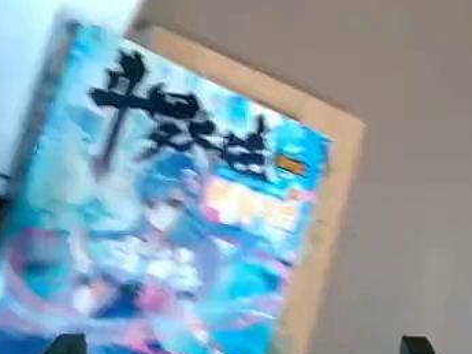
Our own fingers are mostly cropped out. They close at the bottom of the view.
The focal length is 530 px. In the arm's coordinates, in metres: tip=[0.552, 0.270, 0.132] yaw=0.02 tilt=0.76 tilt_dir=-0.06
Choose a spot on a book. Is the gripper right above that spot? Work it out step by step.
Book: at (141, 280)
Going straight down, the gripper lands at: (107, 263)
Error right in the picture ~ 0.015 m
Error up in the picture ~ -0.012 m
Picture right, in the arm's axes = (cos(yaw), sin(yaw)) = (cos(0.02), sin(0.02)) = (1.000, 0.020)
Picture up, in the arm's axes = (-sin(yaw), cos(yaw)) = (-0.020, 1.000)
Move = error right * picture right + error up * picture up = 0.015 * (1.000, 0.020) + (-0.012) * (-0.020, 1.000) = (0.015, -0.012) m
Goal = tip + move = (0.552, 0.270) + (0.015, -0.012) = (0.567, 0.258) m
Distance to move = sqrt(0.015**2 + (-0.012)**2) = 0.019 m
Lined up (within 0.02 m)? 0.019 < 0.02, so yes
